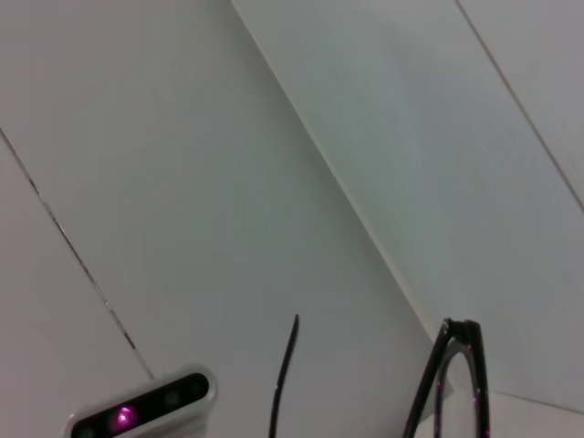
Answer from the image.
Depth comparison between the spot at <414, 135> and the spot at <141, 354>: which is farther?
The spot at <141, 354>.

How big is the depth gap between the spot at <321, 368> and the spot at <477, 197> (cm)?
20.2 cm.

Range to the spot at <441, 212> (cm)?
65.2 cm.

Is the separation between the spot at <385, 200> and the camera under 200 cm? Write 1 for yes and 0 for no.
1

